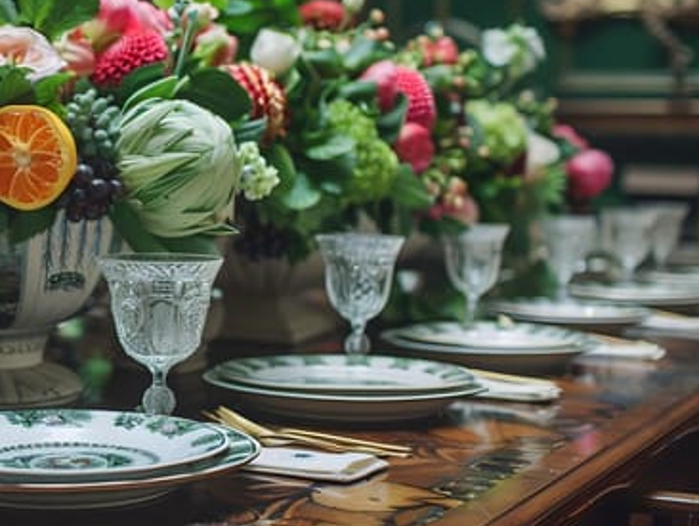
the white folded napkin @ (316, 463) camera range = 1.6 m.
